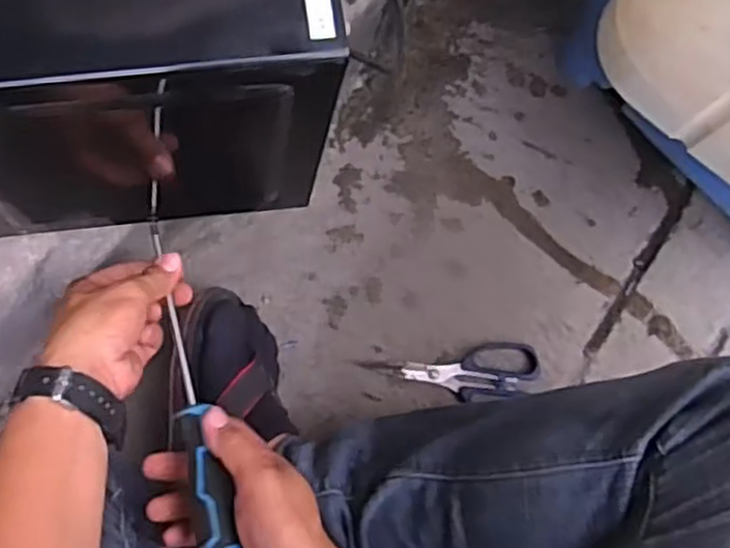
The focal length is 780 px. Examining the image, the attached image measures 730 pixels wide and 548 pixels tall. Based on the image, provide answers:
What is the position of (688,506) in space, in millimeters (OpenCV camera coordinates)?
(182, 132, 485)

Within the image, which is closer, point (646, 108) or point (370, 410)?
point (646, 108)

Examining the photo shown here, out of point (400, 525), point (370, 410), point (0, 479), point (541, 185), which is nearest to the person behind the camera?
point (0, 479)

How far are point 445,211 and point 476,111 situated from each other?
0.130 m

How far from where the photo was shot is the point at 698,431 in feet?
1.644

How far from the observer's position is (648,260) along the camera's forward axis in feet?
2.956

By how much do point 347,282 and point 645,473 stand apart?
0.398m

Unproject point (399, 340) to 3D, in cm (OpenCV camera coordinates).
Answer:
(3.1, 6.7, 83.0)

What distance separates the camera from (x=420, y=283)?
85.3 centimetres

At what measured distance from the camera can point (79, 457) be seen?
0.456m

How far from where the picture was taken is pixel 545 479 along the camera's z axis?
1.761 feet

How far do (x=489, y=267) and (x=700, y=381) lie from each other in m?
0.353

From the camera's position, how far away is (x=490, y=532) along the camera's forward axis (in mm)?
569

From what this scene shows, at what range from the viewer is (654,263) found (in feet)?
2.962

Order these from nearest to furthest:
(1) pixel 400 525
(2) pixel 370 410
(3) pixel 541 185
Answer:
(1) pixel 400 525
(2) pixel 370 410
(3) pixel 541 185

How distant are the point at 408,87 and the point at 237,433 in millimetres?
518

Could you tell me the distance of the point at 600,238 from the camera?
893 millimetres

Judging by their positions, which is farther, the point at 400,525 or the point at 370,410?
the point at 370,410

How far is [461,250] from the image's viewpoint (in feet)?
2.834

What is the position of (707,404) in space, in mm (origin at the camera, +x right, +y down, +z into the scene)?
(205, 77, 510)

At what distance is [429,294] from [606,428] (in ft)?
1.104

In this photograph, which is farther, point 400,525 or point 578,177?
point 578,177

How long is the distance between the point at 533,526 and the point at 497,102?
520 mm
